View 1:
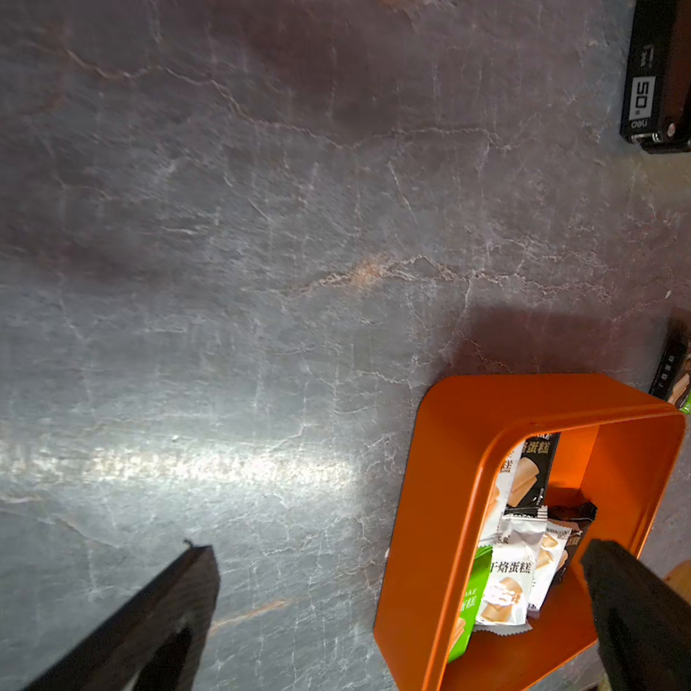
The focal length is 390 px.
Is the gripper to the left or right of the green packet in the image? left
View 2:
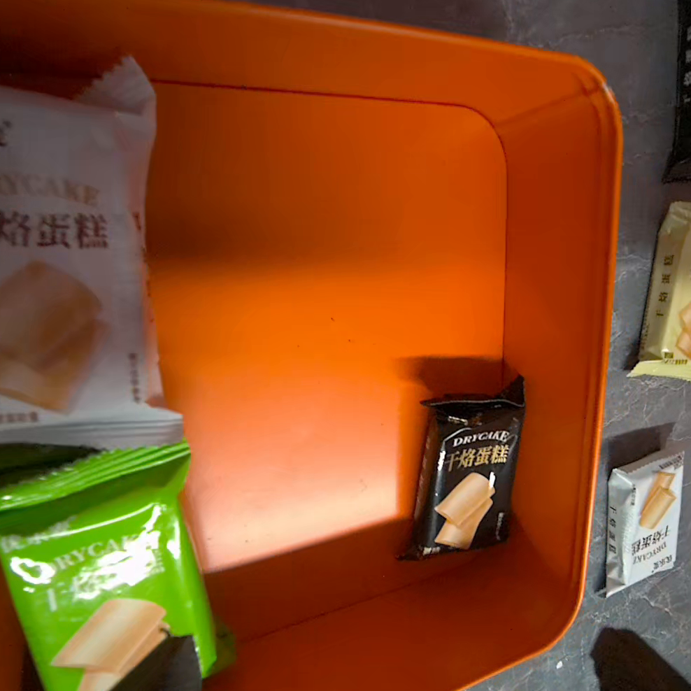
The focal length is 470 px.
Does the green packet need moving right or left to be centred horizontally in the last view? right
